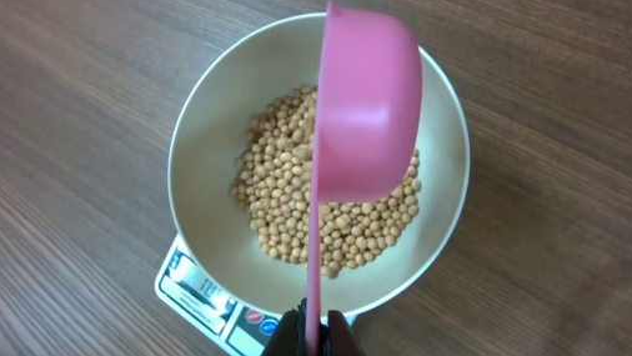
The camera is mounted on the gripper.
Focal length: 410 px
Operator: Compute the depth difference, the spot at (151, 235) minus the spot at (576, 174). Give it in centimetres. Roughly is fine. Just the number.
Robot: 8
Operator: Where along the depth axis is the spot at (30, 8), counting from the camera? Give it in centimetres. Roughly is fine. Just the number.
Robot: 45
Operator: How far does the camera sit from the spot at (116, 291)? Give it in centimetres. Roughly is fine. Just the number.
Robot: 35
Operator: Which would the camera see as farther away: the spot at (573, 96) or the spot at (141, 45)?
Robot: spot at (141, 45)
Operator: Report the depth value at the spot at (91, 211). Give it in centimetres. Roughly is fine. Just the number.
Robot: 38
